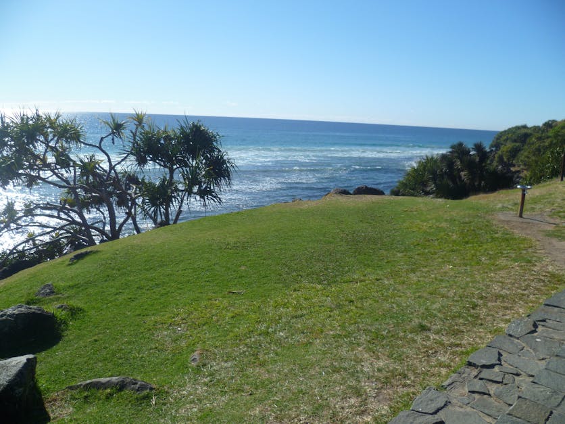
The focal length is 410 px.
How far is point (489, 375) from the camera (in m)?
5.016
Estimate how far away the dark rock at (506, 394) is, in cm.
463.7
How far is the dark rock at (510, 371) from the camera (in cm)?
509.4
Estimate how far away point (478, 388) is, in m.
4.824
